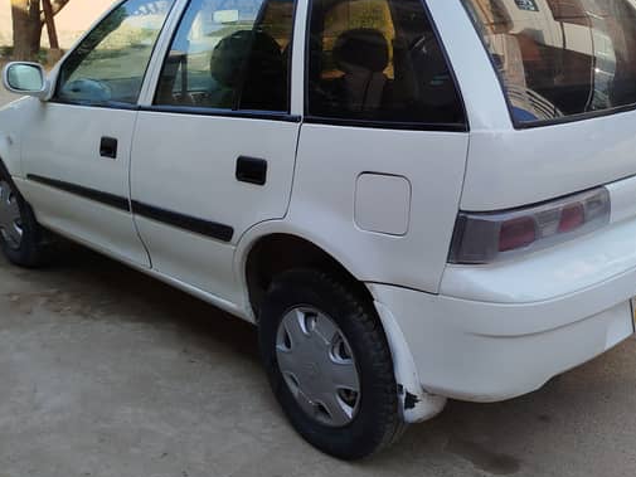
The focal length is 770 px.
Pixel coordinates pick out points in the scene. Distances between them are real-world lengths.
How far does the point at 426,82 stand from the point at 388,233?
479mm

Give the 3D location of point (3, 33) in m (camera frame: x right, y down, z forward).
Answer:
(-11.82, -7.75, 29.49)

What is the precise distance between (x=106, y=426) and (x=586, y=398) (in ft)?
6.33

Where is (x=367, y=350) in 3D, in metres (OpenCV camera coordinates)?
(0.16, 0.37, 2.52)

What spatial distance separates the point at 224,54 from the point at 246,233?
0.75 metres

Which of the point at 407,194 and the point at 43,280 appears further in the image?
the point at 43,280

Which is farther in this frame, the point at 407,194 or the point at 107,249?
the point at 107,249

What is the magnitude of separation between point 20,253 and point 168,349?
5.10 feet

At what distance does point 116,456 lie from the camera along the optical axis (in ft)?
9.42

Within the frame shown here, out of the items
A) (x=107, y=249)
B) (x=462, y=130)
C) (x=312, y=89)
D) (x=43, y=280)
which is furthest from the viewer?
(x=43, y=280)

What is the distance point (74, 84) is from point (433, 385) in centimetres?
258

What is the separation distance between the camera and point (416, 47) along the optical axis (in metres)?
2.37

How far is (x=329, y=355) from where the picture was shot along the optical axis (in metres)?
2.72

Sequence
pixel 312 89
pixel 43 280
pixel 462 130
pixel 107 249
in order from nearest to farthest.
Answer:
pixel 462 130 → pixel 312 89 → pixel 107 249 → pixel 43 280

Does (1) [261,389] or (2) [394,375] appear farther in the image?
(1) [261,389]

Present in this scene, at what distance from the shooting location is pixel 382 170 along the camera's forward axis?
2372 millimetres

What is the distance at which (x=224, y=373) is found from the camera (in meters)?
3.49

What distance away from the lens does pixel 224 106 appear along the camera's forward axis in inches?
119

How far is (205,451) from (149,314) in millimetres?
1410

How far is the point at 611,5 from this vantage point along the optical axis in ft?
9.47

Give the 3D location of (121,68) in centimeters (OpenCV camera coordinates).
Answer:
(-94, -82, 373)

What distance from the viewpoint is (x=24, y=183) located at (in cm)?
443

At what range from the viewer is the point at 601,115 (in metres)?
2.45
